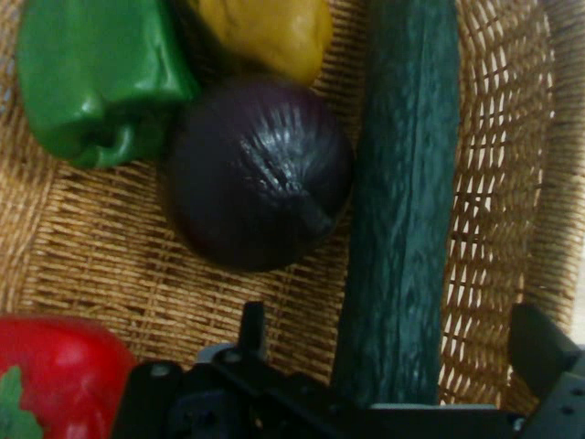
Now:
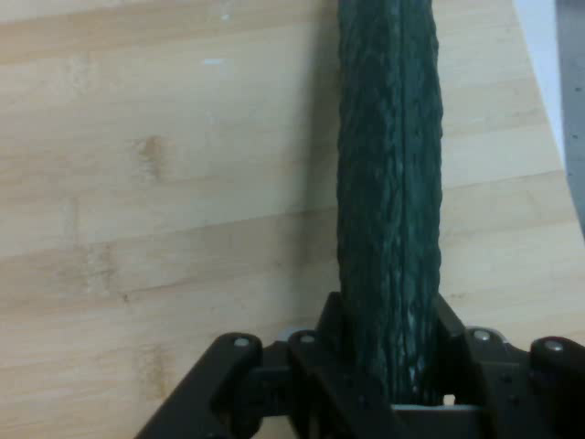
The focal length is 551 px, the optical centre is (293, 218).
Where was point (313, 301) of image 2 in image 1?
out of view
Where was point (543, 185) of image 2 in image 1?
out of view
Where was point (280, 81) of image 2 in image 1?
out of view
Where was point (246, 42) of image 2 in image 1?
out of view
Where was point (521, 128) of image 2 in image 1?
out of view
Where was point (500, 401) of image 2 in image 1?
on the gripper
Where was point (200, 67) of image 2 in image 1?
out of view
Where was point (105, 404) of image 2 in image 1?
out of view
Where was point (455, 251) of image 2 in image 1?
out of view
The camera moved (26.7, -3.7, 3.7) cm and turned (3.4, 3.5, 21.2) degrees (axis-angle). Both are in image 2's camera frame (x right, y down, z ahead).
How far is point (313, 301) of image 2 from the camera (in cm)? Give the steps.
Match in image 1: out of view, so can't triangulate
Estimated depth ≈ 24.4 cm
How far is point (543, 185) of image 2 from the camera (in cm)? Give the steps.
Match in image 1: out of view, so can't triangulate
Estimated depth ≈ 25.9 cm
